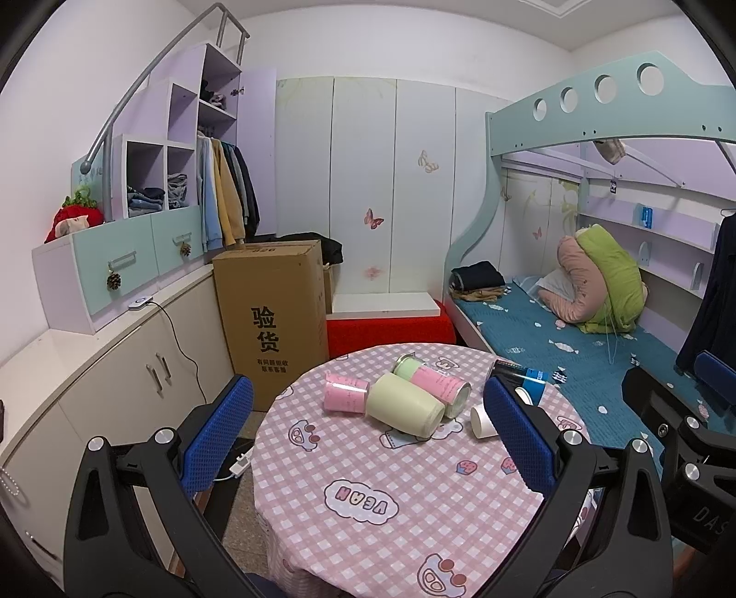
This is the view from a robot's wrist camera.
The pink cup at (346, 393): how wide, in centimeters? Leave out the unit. 6.8
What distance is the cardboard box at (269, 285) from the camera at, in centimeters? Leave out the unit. 110.2
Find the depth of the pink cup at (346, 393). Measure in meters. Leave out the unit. 0.431
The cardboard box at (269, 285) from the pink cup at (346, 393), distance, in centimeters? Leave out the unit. 79.0
